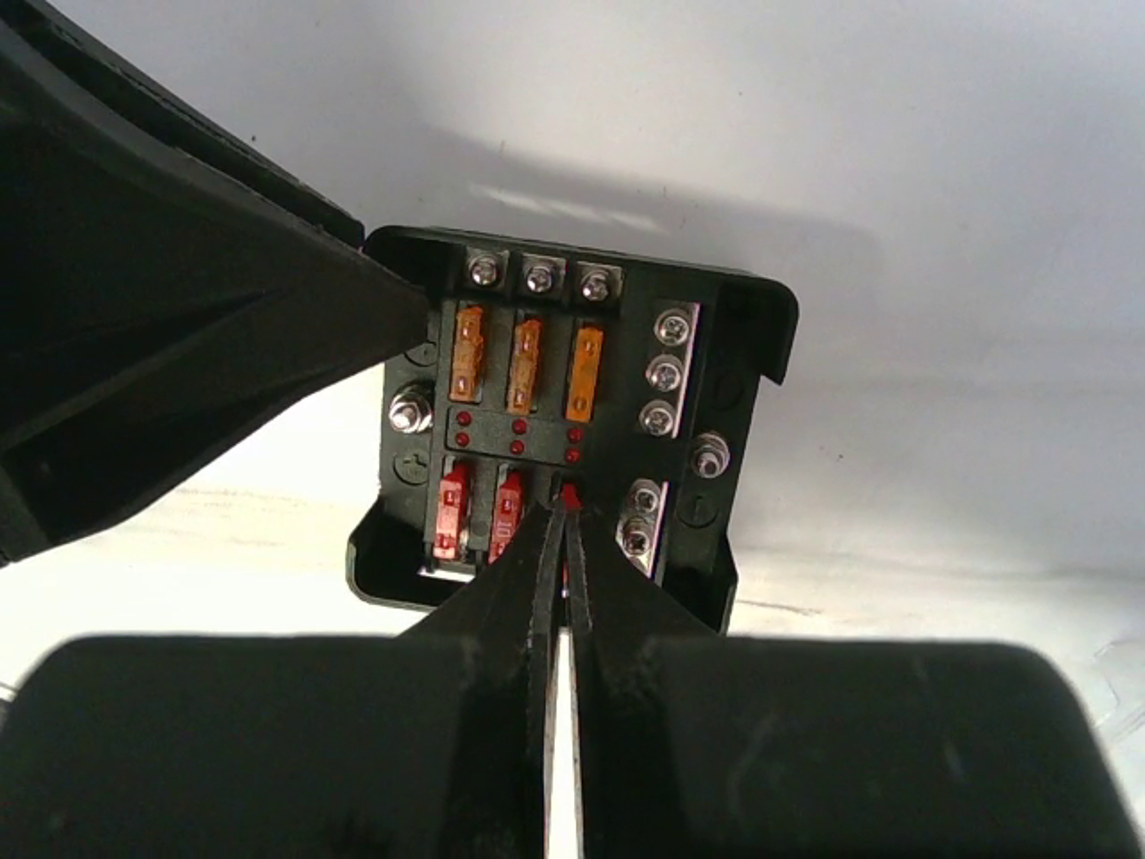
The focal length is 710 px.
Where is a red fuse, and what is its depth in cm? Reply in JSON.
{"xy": [455, 484], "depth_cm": 14.9}
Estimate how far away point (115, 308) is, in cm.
9.6
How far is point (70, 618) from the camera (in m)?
0.210
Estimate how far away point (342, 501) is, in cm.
18.9
